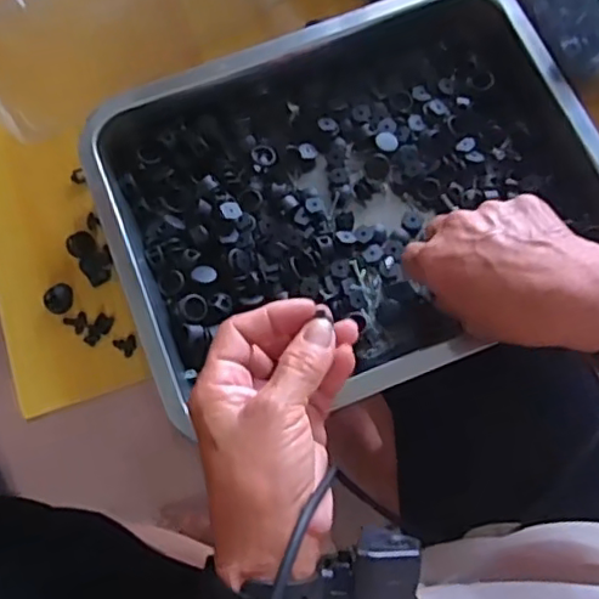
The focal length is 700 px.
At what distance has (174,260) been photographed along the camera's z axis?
449mm

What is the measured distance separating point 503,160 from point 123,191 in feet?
0.855

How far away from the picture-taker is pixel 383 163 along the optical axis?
1.592 feet

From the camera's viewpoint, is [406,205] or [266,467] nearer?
[266,467]

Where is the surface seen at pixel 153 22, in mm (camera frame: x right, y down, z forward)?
(-114, -216, 538)

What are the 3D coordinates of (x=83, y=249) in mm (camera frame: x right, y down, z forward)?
(-147, -34, 473)

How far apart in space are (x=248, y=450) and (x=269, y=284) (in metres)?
0.157

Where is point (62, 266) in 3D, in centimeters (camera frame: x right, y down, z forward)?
(-16.3, -2.3, 47.9)

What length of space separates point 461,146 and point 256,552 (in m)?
0.311

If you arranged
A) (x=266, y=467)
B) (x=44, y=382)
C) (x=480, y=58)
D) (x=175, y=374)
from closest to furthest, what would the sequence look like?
(x=266, y=467), (x=175, y=374), (x=44, y=382), (x=480, y=58)

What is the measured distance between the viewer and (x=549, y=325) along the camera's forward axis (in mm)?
349

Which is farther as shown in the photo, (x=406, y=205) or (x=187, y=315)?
(x=406, y=205)

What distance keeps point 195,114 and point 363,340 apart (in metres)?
0.194

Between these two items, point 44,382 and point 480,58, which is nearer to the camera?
point 44,382

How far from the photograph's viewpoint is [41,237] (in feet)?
1.593

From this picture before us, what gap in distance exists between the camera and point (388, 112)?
0.499m

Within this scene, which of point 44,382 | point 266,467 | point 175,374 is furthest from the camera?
point 44,382

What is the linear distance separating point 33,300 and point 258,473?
0.239 m

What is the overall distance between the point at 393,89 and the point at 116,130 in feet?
0.652

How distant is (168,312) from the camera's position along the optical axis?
44.2 centimetres

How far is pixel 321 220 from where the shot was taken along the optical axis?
47.9 centimetres

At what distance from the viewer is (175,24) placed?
0.539 meters

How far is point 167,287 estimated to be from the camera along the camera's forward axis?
1.465 feet
